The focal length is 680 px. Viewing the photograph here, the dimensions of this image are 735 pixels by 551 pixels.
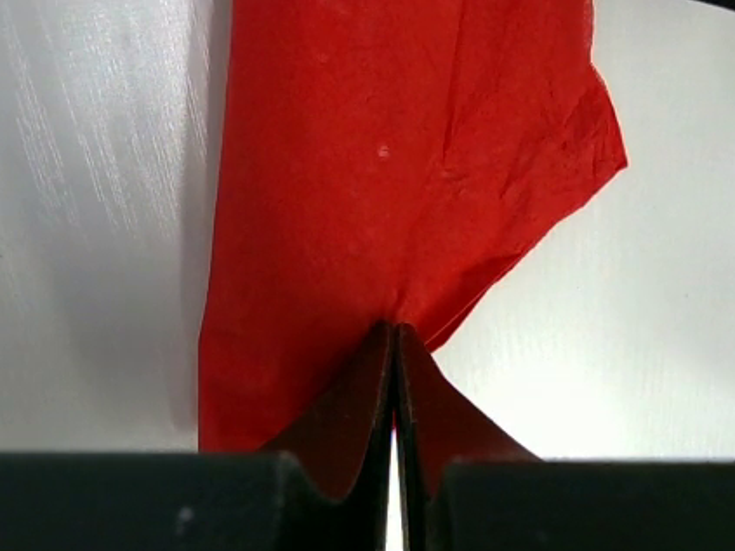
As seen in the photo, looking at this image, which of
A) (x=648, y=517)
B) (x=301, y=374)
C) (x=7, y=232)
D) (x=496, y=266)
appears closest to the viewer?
(x=648, y=517)

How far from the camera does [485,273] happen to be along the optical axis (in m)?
0.161

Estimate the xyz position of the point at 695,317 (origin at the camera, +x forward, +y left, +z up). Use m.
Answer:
(0.222, -0.110, -0.014)

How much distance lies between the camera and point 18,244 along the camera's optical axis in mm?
114

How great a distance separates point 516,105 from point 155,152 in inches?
3.11

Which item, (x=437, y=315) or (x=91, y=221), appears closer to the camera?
(x=91, y=221)

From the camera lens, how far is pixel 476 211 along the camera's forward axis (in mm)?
154

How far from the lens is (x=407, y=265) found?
0.482 ft

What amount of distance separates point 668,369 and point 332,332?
0.445 feet

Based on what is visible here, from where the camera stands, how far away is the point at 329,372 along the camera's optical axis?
142 millimetres

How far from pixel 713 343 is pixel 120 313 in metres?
0.198

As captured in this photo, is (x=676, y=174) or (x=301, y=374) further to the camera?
(x=676, y=174)

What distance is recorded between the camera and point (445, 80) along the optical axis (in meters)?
0.139

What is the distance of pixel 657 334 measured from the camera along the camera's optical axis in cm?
21.3

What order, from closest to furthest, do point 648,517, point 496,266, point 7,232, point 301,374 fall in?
point 648,517 < point 7,232 < point 301,374 < point 496,266

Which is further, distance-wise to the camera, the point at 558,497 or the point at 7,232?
the point at 7,232

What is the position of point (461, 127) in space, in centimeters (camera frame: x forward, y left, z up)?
(14.6, -2.0, 3.2)

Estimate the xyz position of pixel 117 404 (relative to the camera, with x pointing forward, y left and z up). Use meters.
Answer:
(0.130, 0.046, -0.024)

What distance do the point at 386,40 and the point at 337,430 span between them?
7.6 cm

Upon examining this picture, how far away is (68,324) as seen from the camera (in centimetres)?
12.1

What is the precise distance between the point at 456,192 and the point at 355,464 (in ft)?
0.278

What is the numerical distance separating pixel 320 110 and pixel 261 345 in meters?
0.046

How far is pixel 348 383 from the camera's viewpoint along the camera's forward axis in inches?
4.34
